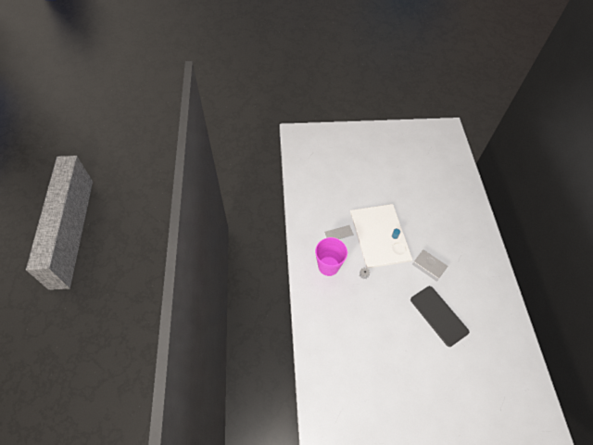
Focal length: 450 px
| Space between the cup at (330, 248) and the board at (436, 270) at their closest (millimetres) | 195 |
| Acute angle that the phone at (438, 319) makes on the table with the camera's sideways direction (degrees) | 57 |
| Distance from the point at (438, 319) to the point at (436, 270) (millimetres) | 134 |
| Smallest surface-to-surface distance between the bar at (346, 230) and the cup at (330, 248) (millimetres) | 44 |
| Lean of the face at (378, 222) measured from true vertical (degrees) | 90 |
